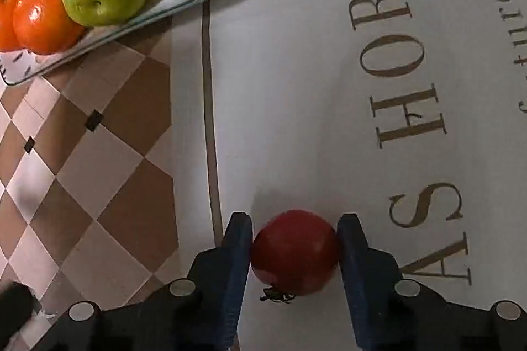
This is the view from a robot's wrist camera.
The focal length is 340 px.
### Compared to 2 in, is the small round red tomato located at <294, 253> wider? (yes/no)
no

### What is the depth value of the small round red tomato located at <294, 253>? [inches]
about 4.3 in

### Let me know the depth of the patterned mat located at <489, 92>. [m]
about 0.125 m

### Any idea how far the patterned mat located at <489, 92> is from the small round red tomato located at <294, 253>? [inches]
about 4.0 in

